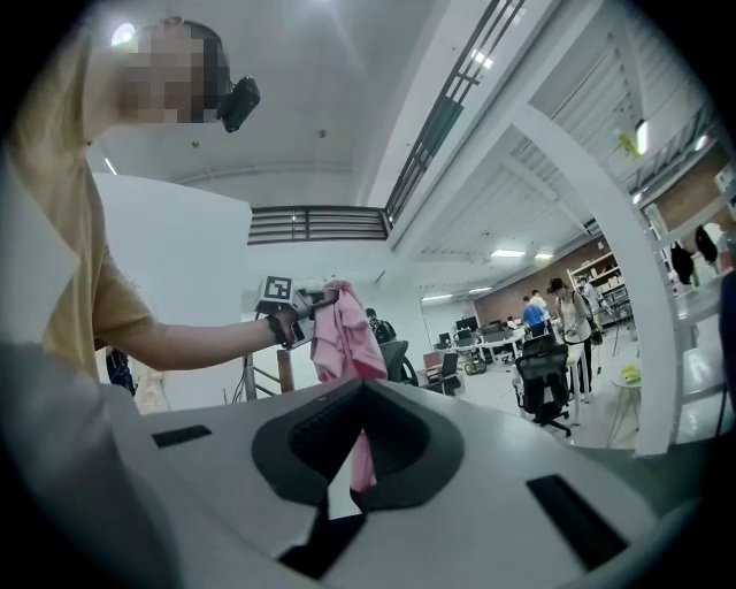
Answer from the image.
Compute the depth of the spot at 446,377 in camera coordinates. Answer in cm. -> about 277.5 cm
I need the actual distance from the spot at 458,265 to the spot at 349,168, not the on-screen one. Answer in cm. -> about 420.2 cm
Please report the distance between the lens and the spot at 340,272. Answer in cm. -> about 318.2 cm
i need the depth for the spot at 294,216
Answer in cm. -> about 287.3 cm
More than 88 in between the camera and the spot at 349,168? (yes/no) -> yes
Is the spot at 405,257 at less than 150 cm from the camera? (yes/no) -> no
